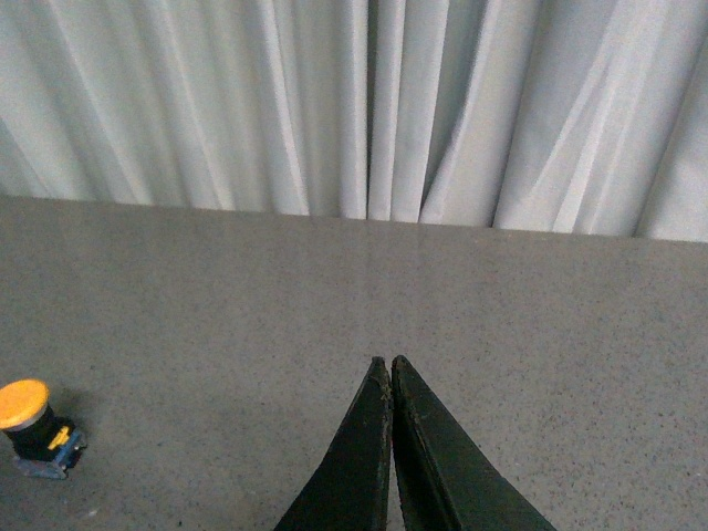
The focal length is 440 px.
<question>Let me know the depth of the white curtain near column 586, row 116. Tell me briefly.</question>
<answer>47.0 cm, roughly.</answer>
